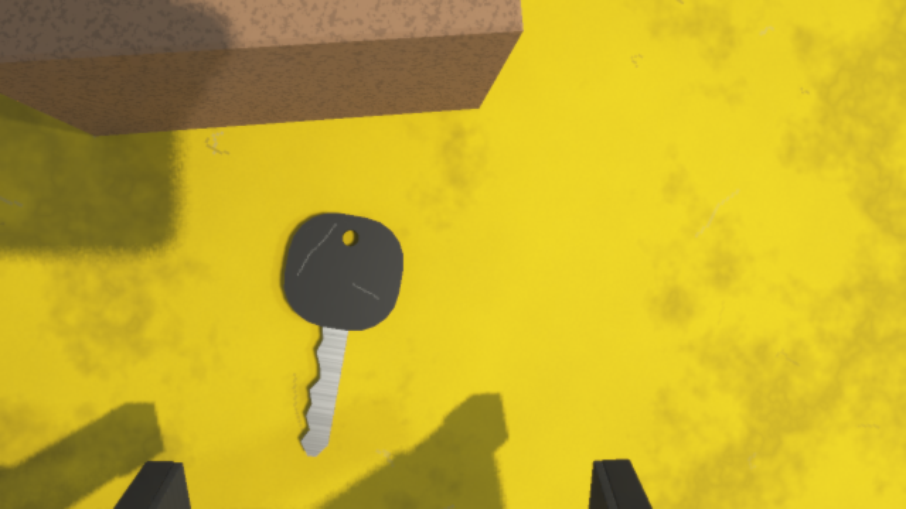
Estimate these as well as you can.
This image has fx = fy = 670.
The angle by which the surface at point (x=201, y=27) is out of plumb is 90 deg.
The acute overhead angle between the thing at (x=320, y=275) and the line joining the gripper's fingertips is 80 deg.
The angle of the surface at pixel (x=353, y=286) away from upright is 90 deg.
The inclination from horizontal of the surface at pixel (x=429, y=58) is 90 deg.
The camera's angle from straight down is 6 deg.
